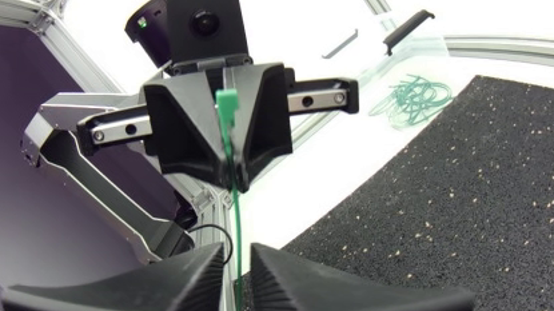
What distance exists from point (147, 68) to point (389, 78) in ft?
1.925

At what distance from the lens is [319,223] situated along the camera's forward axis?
1.564 ft

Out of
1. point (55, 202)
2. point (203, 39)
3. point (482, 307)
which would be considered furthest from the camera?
point (55, 202)

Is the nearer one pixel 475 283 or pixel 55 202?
pixel 475 283

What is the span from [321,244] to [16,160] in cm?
172.0

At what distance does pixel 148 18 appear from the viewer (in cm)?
20.4

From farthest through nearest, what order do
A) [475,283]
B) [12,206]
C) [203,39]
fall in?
[12,206] > [475,283] > [203,39]

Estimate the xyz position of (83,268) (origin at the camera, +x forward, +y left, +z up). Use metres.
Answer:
(1.240, 0.974, -0.579)

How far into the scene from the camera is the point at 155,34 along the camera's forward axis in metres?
0.209

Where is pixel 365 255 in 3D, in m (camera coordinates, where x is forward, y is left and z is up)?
(0.361, -0.114, -0.125)

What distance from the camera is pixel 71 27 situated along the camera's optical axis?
63.7cm

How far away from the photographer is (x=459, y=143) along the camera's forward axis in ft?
1.282

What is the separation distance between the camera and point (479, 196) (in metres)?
0.301

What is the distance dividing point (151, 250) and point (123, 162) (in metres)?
2.335

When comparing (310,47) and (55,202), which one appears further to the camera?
(55,202)

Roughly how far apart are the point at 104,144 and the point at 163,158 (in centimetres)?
4.2

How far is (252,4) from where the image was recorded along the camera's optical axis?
0.731 m

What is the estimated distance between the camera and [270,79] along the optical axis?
14.9 cm

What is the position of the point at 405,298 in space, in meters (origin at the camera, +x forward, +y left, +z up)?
(0.042, -0.021, -0.023)

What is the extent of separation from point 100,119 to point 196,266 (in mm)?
129

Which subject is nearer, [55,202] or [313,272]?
[313,272]

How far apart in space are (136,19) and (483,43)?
2.057ft

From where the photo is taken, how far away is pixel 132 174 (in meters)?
2.445
